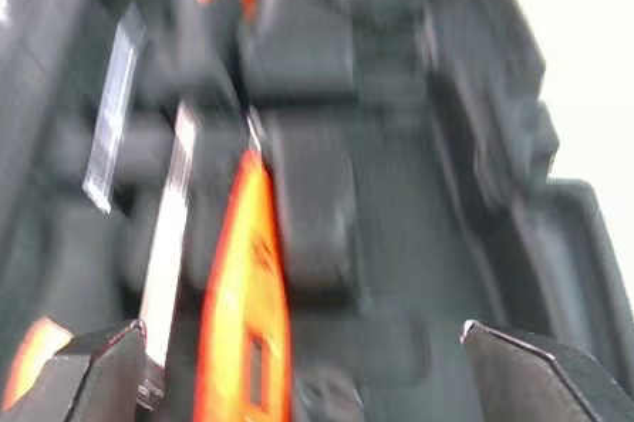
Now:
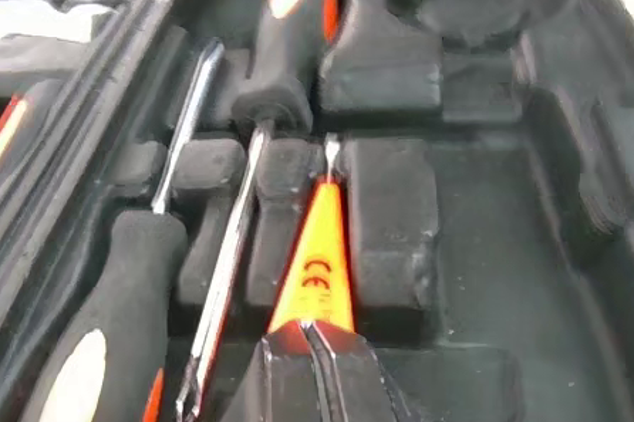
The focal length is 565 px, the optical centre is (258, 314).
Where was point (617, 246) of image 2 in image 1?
[505, 224]
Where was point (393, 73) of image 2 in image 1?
[310, 56]
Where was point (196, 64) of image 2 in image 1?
[120, 45]
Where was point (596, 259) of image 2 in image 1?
[488, 233]
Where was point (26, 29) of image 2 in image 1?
out of view
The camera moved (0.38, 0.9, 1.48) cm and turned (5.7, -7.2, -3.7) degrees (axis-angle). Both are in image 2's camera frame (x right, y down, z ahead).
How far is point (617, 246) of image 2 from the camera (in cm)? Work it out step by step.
In image 1: (505, 224)
Lens distortion: too large to triangulate
Depth ≈ 11.0 cm
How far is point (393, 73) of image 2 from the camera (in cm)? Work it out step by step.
In image 1: (310, 56)
Lens distortion: small
Corrected for the turn = (310, 56) rotated by (-5.7, 7.2, 3.7) degrees = (394, 123)
Shift in y = 123 − 73 = 50 px
Pixels from centre = 123 − 314 = -191 px
Depth = (focal length × move down − pixels from centre × move ahead) / shift = (565 × 0.9 − (-191) × 1.48) / 50 = (508.5 − (-282.68)) / 50 = 791.18 / 50 = 15.8 cm
